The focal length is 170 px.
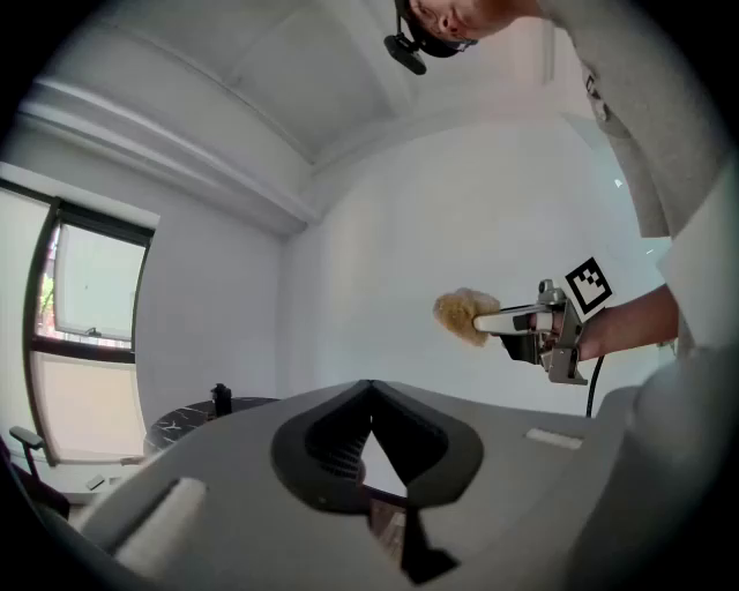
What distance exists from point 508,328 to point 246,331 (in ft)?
4.830

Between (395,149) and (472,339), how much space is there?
151.6cm

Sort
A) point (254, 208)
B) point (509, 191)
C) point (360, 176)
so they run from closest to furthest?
point (509, 191)
point (254, 208)
point (360, 176)

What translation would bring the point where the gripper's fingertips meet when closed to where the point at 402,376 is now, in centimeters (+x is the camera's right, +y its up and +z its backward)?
(15.4, -35.7, -69.7)

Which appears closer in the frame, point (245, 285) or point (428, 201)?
point (428, 201)

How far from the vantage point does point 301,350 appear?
3.955 feet

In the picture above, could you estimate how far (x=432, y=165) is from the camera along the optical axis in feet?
3.096

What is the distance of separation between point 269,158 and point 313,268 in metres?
1.119

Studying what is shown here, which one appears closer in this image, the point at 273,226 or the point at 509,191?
the point at 509,191

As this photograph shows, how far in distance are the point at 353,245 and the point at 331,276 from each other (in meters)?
0.261

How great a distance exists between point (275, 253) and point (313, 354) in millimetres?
962

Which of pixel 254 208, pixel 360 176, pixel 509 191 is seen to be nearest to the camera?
pixel 509 191

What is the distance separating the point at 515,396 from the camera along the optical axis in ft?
1.756

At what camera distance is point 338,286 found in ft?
3.705

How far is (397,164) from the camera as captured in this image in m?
1.089

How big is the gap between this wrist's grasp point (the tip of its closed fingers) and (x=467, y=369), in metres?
0.750

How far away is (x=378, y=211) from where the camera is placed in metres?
1.089

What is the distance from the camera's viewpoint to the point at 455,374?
688 millimetres

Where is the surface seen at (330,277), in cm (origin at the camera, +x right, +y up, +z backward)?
(-26.9, 11.6, -118.8)

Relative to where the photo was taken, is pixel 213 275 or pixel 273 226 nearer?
pixel 213 275

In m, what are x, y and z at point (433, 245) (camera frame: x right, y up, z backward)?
(0.333, 0.256, -0.860)

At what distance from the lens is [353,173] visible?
131.5 cm

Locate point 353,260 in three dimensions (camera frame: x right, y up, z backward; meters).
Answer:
(-0.101, 0.221, -1.109)

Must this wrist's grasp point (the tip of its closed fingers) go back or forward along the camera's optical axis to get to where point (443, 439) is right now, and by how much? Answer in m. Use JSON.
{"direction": "back", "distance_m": 0.060}

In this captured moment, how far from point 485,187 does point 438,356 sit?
926mm

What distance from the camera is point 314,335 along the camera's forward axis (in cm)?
116.4

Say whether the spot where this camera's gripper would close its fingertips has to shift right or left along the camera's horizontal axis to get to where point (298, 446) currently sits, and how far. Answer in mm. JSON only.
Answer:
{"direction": "left", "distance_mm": 32}
